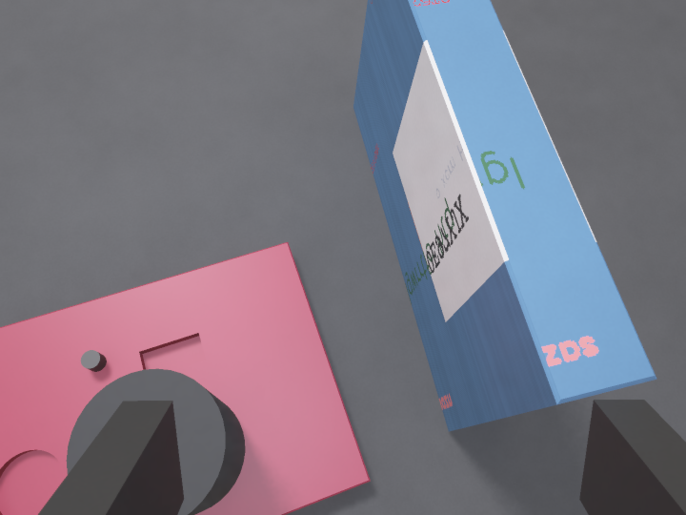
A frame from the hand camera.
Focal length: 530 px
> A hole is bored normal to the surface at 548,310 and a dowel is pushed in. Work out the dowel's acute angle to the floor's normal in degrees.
0
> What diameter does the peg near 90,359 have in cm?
0.6
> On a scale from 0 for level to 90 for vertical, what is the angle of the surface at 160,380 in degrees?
0
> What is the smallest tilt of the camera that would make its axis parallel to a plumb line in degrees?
22
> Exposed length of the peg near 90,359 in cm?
0.6
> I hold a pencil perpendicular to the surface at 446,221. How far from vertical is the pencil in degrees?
90
